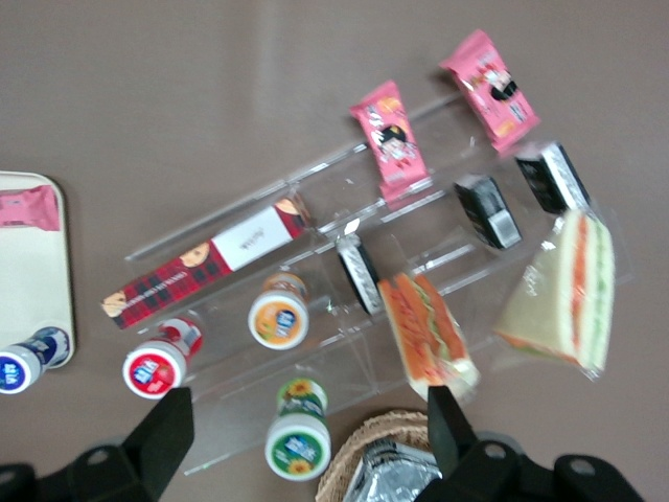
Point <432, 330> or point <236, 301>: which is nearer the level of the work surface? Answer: Point <236, 301>
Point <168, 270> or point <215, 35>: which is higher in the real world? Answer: Point <168, 270>
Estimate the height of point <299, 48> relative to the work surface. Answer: ~0 mm
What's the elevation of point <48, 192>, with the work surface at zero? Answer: ~17 mm
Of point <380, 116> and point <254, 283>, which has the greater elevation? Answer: Point <380, 116>
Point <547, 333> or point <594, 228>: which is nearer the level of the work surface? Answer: Point <594, 228>
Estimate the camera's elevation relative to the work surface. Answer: ~529 mm
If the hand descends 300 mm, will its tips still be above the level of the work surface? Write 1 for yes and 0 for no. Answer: 1
